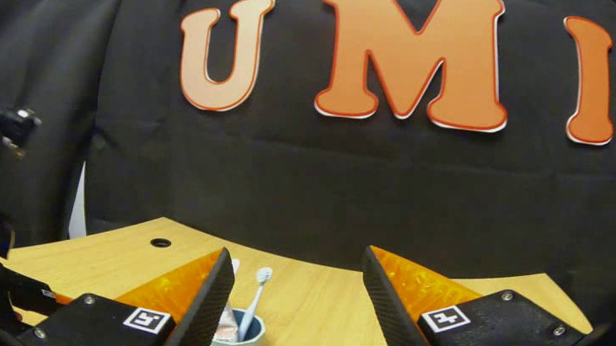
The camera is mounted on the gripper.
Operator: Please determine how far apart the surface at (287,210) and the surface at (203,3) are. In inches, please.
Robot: 27.4in
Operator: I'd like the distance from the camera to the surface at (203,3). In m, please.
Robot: 0.593m
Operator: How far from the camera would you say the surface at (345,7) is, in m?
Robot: 0.442m
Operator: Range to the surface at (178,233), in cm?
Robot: 68.7cm
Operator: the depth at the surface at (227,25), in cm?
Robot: 57.4cm
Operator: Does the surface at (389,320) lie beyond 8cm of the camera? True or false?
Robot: true
